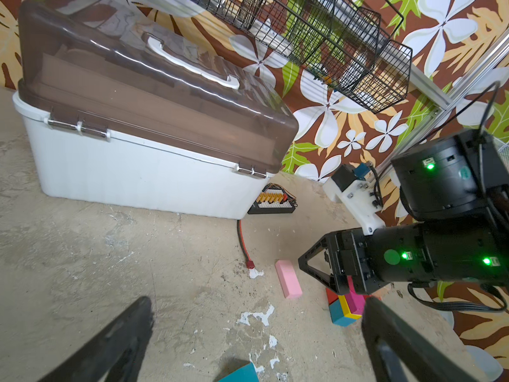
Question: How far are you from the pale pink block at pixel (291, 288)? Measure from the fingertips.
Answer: 0.302 meters

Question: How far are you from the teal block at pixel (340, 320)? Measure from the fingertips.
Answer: 0.353 meters

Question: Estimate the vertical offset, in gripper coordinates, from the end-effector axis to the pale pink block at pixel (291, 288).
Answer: down: 0.221 meters

